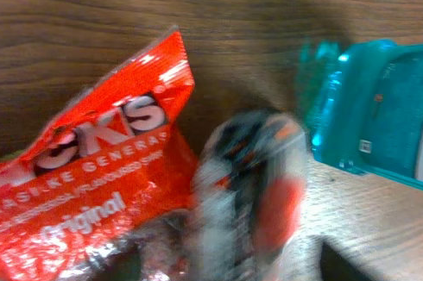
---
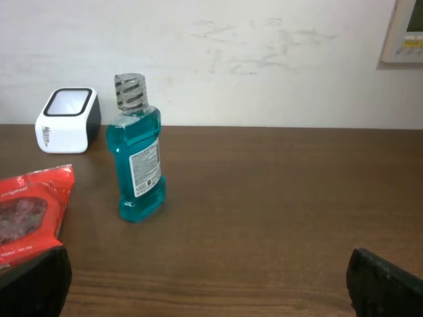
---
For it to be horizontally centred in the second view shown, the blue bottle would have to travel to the right.
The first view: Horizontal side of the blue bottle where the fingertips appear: left
